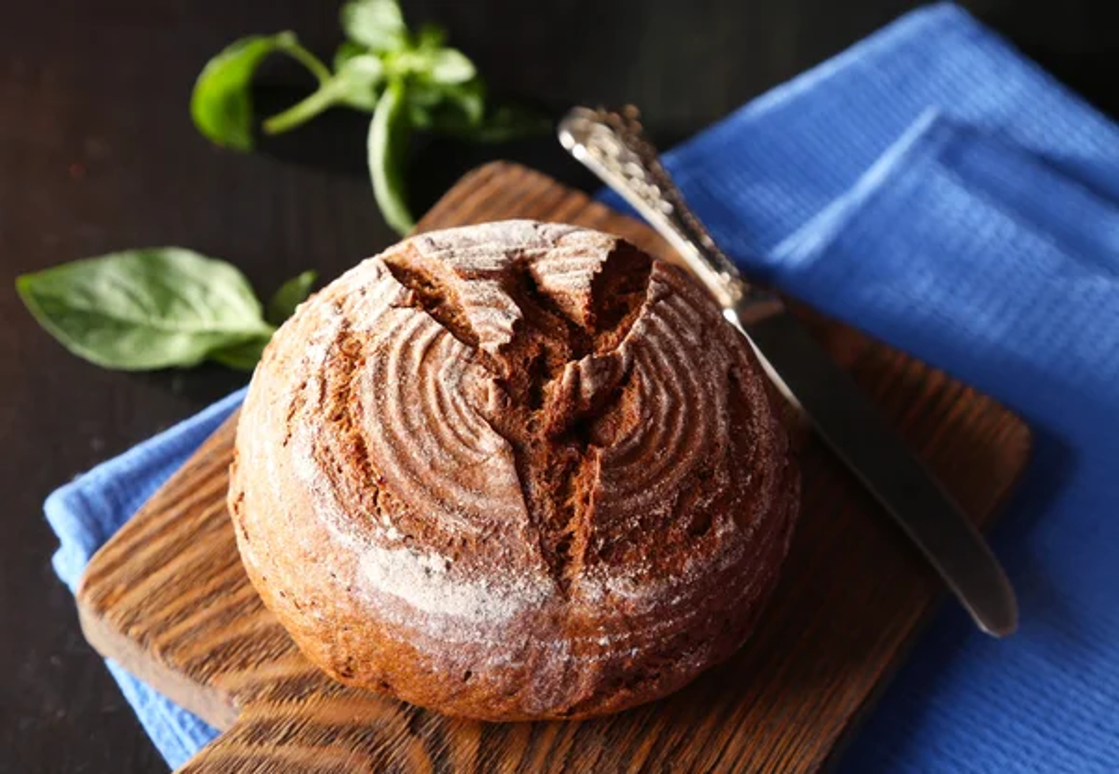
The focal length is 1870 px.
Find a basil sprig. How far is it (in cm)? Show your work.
Pixel: (157, 308)
Edges: (23, 301), (291, 312)
Size in the image = sqrt((291 - 23)**2 + (312 - 301)**2) = 268 px
Actual size ~ 9.7 cm
Depth = focal length * actual size / size in the image = 1870 * 9.7 / 268 = 67.7 cm
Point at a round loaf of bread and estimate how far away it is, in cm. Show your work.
Pixel: (515, 478)
Edges: (241, 456), (795, 495)
Size in the image = sqrt((795 - 241)**2 + (495 - 456)**2) = 555 px
Actual size ~ 16.3 cm
Depth = focal length * actual size / size in the image = 1870 * 16.3 / 555 = 54.9 cm
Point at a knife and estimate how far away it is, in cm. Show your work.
Pixel: (802, 368)
Edges: (579, 110), (1015, 625)
Size in the image = sqrt((1015 - 579)**2 + (625 - 110)**2) = 675 px
Actual size ~ 23.3 cm
Depth = focal length * actual size / size in the image = 1870 * 23.3 / 675 = 64.5 cm
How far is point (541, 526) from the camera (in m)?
0.538
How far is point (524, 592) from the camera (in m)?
0.535
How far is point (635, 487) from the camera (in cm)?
54.3
